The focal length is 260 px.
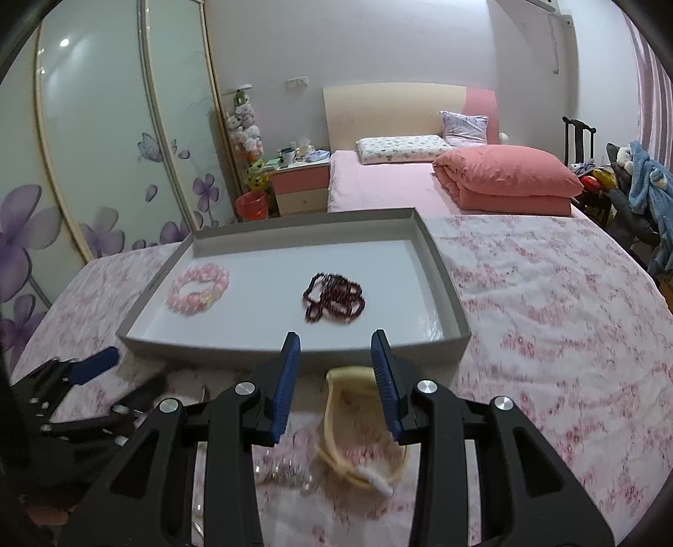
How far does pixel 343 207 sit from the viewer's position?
1.14 m

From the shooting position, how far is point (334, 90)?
164.1cm

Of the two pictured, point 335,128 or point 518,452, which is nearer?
point 518,452

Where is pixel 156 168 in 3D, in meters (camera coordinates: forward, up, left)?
(1.123, 0.594, 1.016)

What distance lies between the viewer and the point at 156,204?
1155 millimetres

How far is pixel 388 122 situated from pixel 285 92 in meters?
0.86

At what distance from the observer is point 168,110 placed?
1.10 metres

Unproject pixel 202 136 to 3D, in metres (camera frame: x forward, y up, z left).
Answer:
(1.536, 1.008, 0.985)

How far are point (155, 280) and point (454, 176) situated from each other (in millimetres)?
1215

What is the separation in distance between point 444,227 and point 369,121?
1819 mm

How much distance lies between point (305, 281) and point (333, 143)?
1912 mm

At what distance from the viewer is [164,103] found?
104.9 cm

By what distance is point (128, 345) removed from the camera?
19.6 centimetres

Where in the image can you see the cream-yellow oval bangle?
(362, 434)

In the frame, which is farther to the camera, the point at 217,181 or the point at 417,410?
the point at 217,181

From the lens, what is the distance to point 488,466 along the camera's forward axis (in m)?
0.05

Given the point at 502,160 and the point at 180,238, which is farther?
the point at 180,238

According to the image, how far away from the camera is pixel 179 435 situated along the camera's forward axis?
2.10 inches
